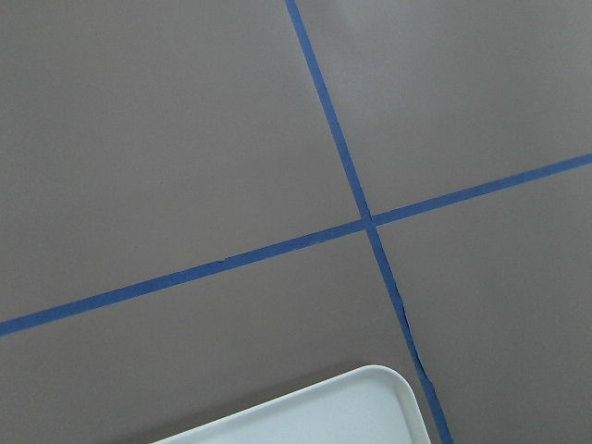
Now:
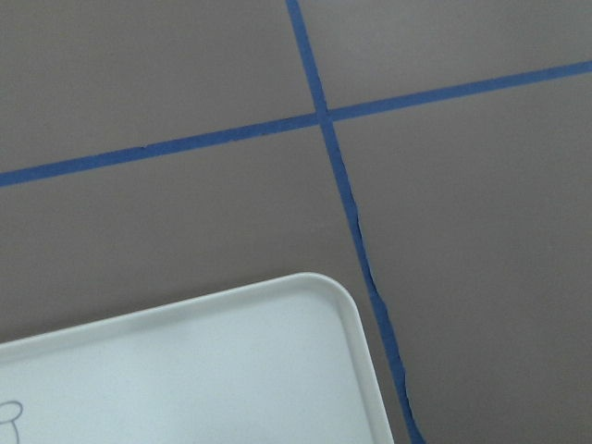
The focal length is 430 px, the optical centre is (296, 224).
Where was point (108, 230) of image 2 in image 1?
[198, 339]
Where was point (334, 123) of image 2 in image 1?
[377, 227]
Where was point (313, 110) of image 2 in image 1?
[359, 217]
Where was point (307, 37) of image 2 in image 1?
[348, 154]
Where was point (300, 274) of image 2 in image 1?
[365, 366]
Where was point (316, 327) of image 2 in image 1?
[380, 409]
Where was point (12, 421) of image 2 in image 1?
out of view
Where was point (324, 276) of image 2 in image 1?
[384, 366]
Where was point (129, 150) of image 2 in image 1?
[210, 264]
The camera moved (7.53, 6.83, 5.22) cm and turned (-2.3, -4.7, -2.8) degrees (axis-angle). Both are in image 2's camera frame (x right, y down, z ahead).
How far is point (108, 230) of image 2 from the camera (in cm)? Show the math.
Match in image 1: (198, 339)
Lens distortion: small
Corrected for the turn = (198, 339) rotated by (2.3, 4.7, 2.8) degrees = (230, 315)
Shift in x = 230 - 108 = 122 px
Pixels from centre = 230 - 296 = -66 px
Depth = (focal length · move right - pixels from centre · move ahead) / shift = (430 · 7.53 - (-66) · 5.22) / 122 = (3237.9 - (-344.52)) / 122 = 3582.42 / 122 = 29.4 cm
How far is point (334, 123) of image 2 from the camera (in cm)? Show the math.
Match in image 1: (377, 227)
Lens distortion: small
Corrected for the turn = (377, 227) rotated by (2.3, 4.7, 2.8) degrees = (414, 215)
Shift in y = 215 - 123 = 92 px
Pixels from centre = 215 - 224 = -9 px
Depth = (focal length · move down - pixels from centre · move ahead) / shift = (430 · 6.83 - (-9) · 5.22) / 92 = (2936.9 - (-46.98)) / 92 = 2983.88 / 92 = 32.4 cm
